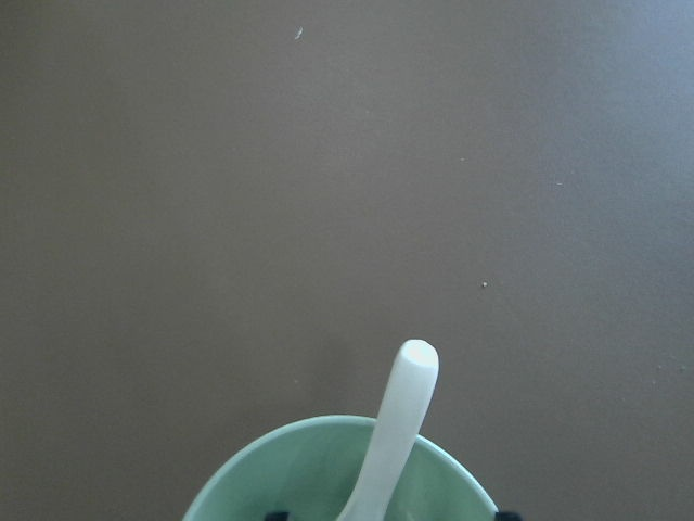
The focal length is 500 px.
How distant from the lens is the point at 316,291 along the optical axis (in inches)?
10.80

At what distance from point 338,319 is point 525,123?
16.2cm

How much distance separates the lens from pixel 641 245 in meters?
0.267

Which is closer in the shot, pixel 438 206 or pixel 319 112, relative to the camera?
pixel 438 206

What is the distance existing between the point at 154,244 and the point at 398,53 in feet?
0.640

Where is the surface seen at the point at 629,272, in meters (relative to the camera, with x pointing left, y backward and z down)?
(-0.148, -0.263, 0.007)

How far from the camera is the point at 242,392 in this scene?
0.259 m

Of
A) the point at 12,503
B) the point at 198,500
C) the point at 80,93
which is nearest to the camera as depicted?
the point at 198,500

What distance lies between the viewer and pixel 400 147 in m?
0.301

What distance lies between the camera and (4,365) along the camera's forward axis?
10.84 inches

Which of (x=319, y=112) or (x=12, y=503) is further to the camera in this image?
(x=319, y=112)

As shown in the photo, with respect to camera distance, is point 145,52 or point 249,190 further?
point 145,52

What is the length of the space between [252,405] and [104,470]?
0.080 m

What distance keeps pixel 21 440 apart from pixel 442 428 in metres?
0.219

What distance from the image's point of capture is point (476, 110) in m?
0.305

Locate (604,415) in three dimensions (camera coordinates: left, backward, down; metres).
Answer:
(-0.124, -0.240, 0.075)

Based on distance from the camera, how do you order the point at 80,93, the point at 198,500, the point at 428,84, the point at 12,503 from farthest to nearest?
1. the point at 80,93
2. the point at 428,84
3. the point at 12,503
4. the point at 198,500

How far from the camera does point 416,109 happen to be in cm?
30.9

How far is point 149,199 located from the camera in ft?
0.996

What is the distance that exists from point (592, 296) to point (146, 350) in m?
0.238

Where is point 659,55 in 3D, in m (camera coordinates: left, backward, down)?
(-0.193, -0.308, -0.125)

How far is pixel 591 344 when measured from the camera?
25.2 centimetres

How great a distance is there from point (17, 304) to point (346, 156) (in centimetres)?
20.9
